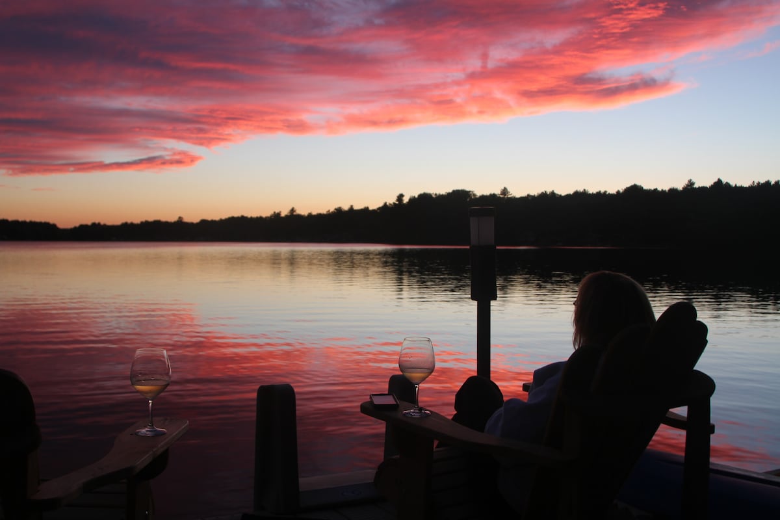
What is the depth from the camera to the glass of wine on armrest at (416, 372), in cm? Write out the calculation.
Edges: (416, 336), (416, 417)
Physical span parallel to the image plane ≈ 36.2 cm
Span in pixels = 417 - 336 = 81 px
Focal length ≈ 650 px
Depth = focal length * physical span / span in pixels = 650 * 36.2 / 81 = 290.5 cm
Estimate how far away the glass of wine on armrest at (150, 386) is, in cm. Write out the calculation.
Edges: (150, 347), (150, 436)
Physical span parallel to the image plane ≈ 35.6 cm
Span in pixels = 436 - 347 = 89 px
Depth = focal length * physical span / span in pixels = 650 * 35.6 / 89 = 260.0 cm
